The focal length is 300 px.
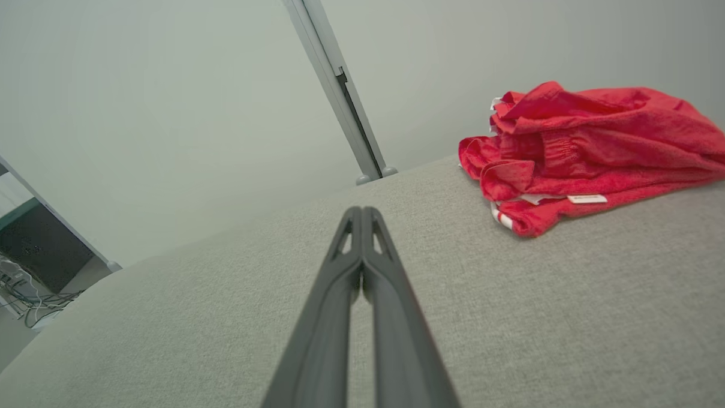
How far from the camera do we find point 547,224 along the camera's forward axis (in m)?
0.23

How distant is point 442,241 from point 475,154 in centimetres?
14.3

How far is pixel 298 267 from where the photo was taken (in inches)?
12.91

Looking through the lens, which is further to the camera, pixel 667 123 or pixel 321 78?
pixel 321 78

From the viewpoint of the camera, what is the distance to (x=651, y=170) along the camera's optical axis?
22.5cm

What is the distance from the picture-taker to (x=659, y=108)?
205 millimetres

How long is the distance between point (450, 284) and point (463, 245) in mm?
43

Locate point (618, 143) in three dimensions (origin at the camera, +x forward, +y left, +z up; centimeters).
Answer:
(21.9, -19.8, 4.7)

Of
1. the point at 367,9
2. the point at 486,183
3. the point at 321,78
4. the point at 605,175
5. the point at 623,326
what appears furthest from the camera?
the point at 321,78

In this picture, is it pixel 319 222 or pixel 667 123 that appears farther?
pixel 319 222

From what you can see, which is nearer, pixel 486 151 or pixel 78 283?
pixel 486 151

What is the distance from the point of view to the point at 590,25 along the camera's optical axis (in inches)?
21.43

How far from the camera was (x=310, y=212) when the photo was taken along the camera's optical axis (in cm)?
44.0

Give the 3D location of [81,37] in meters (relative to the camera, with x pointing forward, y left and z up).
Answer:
(0.623, 0.628, 0.371)

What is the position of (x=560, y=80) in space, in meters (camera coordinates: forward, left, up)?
(0.603, -0.420, 0.262)

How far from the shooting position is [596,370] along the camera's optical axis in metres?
0.15

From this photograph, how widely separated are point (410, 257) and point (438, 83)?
48.7 cm

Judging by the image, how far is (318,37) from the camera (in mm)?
601

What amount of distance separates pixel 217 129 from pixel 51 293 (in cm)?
186.2

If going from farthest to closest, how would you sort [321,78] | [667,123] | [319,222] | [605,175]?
[321,78] → [319,222] → [605,175] → [667,123]

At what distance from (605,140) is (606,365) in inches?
6.44

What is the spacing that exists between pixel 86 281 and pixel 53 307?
0.20 metres

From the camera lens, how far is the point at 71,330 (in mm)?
440
